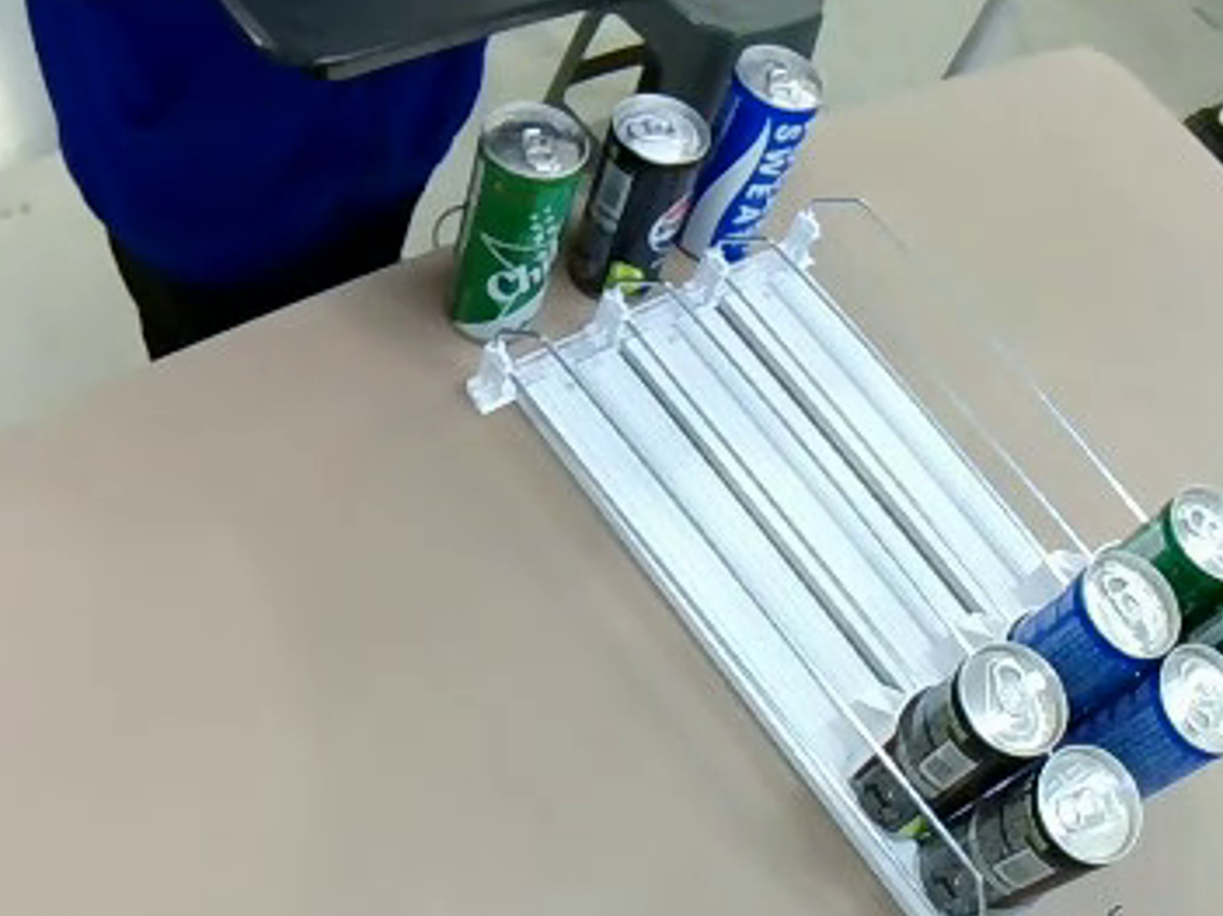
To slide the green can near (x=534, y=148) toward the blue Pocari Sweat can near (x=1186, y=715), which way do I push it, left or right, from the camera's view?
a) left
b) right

b) right

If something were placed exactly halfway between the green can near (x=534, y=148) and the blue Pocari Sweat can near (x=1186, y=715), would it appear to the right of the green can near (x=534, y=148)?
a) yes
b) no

a) yes

